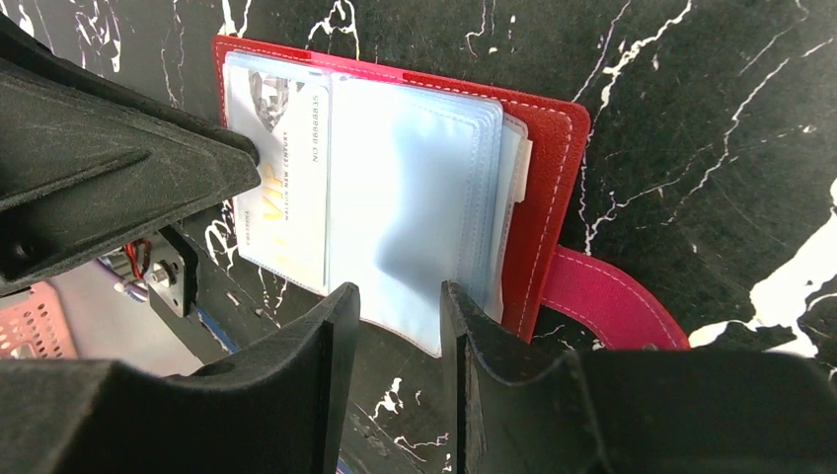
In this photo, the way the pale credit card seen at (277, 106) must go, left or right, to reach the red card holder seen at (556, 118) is right.
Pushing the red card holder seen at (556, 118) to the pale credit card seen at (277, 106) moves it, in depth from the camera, farther
